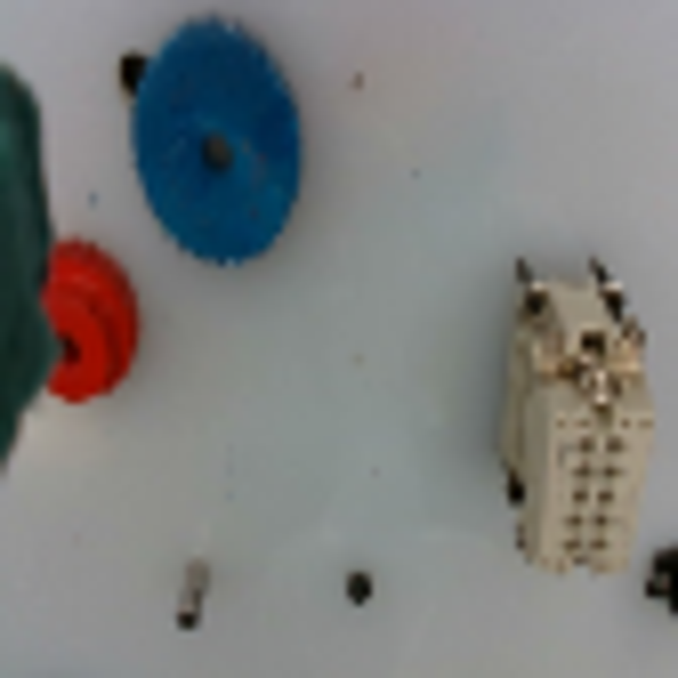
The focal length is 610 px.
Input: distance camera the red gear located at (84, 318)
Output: around 31.2 cm
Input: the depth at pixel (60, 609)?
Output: around 40.1 cm
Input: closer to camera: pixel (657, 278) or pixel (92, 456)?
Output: pixel (657, 278)
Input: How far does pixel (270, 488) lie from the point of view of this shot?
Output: around 34.7 cm
